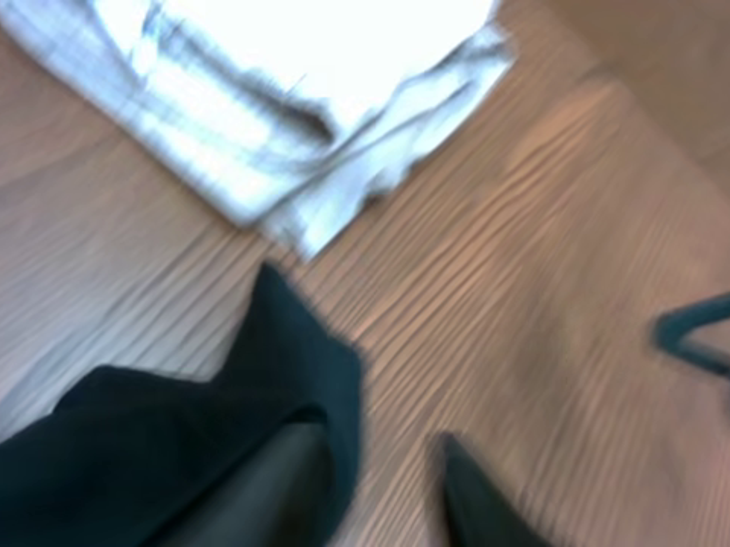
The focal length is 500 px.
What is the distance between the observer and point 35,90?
315 millimetres

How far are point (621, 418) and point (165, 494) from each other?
354 mm

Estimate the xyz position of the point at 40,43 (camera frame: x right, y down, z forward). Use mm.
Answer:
(-198, -141, 304)

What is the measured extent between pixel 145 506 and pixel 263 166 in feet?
0.642

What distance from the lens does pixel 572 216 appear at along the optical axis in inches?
18.46

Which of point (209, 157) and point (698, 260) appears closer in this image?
point (209, 157)

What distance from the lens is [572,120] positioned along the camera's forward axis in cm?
52.1

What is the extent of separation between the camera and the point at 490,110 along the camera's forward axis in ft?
1.558

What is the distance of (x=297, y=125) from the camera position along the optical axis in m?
0.296

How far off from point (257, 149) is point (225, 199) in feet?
0.119

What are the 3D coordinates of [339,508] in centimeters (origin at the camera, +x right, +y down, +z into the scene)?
(-1.5, 14.2, 29.7)

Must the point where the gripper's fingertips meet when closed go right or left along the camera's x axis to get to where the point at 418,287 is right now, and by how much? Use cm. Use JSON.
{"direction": "right", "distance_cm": 4.0}

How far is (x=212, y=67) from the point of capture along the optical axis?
299mm

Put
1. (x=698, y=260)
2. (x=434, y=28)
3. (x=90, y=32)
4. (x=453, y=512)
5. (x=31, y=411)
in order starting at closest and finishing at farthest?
(x=453, y=512) < (x=31, y=411) < (x=90, y=32) < (x=434, y=28) < (x=698, y=260)

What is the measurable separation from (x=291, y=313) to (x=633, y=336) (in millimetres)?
320

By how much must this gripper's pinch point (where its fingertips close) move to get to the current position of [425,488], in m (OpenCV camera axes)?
(0.038, 0.108, 0.228)

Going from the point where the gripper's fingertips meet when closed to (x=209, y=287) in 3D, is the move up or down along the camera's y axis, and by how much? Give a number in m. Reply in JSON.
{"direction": "up", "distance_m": 0.025}

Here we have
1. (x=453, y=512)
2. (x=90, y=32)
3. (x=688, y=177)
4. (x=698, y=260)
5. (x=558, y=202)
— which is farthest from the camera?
(x=688, y=177)

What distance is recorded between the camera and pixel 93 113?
1.062ft

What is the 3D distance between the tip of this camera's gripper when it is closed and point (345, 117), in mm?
213

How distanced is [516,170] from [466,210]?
8.1cm

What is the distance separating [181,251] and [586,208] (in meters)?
0.376

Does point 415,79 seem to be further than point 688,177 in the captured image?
No

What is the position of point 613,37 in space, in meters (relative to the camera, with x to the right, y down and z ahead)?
(0.287, -0.273, 0.559)

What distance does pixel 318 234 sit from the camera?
1.093 feet

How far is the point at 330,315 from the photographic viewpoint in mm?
339
